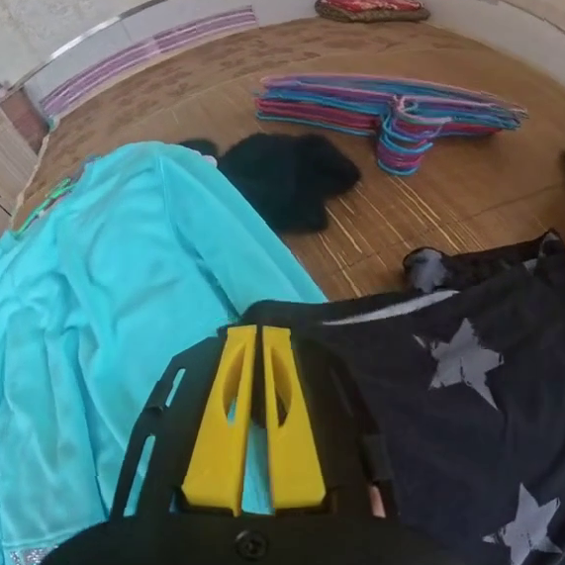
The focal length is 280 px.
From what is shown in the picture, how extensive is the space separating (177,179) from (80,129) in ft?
3.487

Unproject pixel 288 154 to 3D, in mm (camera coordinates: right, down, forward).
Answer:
(8, -148, 311)

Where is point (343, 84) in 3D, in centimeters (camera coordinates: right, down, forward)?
(10.9, -34.6, 42.2)

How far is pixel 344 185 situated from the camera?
1.138 feet

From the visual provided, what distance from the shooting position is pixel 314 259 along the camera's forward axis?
309 millimetres

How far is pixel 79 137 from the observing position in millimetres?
795

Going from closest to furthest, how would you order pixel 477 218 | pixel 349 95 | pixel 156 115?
pixel 477 218 → pixel 349 95 → pixel 156 115

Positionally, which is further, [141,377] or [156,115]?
[156,115]

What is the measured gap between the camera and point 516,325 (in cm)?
19.8

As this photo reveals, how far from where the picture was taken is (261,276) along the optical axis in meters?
0.211

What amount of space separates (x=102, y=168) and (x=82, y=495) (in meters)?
0.395

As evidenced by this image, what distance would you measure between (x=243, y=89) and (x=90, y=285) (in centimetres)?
65.6

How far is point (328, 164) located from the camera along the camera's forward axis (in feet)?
1.052

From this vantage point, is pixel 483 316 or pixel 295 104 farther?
pixel 295 104

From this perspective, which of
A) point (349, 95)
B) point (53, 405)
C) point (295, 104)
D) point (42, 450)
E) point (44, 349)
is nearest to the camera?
point (42, 450)

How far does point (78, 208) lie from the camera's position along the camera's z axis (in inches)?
11.30

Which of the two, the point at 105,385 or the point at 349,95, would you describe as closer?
the point at 105,385

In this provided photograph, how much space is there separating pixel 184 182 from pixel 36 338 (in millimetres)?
247

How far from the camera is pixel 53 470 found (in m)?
0.147

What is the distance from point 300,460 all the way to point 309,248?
270mm

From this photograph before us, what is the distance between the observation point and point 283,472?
6.0 centimetres

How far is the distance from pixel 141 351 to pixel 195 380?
13.5cm

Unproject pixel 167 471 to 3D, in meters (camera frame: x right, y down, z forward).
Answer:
(-0.029, 0.047, 0.056)
